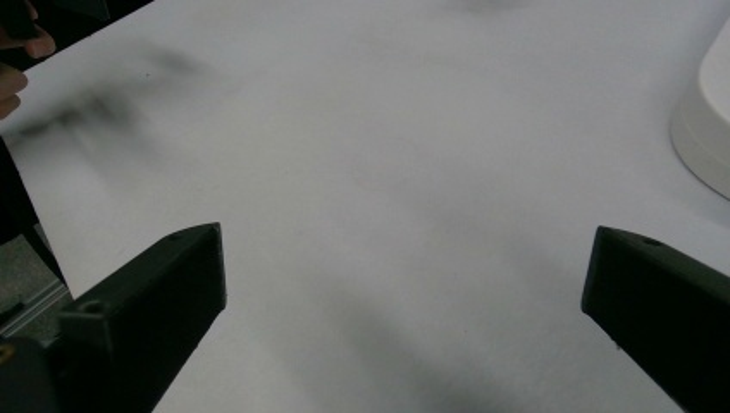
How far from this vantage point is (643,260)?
0.240 ft

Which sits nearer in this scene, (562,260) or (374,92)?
(562,260)

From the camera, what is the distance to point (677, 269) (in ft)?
0.222

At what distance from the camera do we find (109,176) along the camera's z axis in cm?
27.5

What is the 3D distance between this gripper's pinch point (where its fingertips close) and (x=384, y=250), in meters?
0.067

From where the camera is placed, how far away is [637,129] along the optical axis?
7.13 inches

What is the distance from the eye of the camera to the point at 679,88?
0.623 feet

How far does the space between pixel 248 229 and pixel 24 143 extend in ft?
0.963

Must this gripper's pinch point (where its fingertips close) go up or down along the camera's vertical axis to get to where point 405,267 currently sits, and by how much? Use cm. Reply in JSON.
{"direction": "down", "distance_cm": 2.1}

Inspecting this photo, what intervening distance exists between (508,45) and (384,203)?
146mm

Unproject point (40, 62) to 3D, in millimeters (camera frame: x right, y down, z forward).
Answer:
(-407, -181, 468)

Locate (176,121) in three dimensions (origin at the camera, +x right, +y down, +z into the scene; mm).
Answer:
(-151, -68, 299)

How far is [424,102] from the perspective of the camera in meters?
0.235

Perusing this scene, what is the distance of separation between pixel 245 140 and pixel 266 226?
8.2cm

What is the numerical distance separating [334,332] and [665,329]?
0.118m

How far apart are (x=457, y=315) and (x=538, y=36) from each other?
0.198 m

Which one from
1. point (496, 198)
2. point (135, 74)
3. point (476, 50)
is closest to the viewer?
point (496, 198)

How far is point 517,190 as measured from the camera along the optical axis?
0.587ft

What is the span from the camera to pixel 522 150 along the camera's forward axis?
19.2 centimetres

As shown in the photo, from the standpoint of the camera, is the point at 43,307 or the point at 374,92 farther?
the point at 43,307

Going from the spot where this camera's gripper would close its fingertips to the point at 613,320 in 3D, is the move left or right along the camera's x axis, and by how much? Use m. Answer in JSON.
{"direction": "right", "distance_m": 0.046}

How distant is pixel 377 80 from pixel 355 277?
151mm

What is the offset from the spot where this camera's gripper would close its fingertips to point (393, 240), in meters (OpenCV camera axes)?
(0.005, 0.010, 0.068)

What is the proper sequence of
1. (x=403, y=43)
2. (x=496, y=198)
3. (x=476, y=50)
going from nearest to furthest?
1. (x=496, y=198)
2. (x=476, y=50)
3. (x=403, y=43)

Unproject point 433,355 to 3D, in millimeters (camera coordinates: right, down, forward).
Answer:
(26, 58, 144)

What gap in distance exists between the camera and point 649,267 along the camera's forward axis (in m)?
0.072
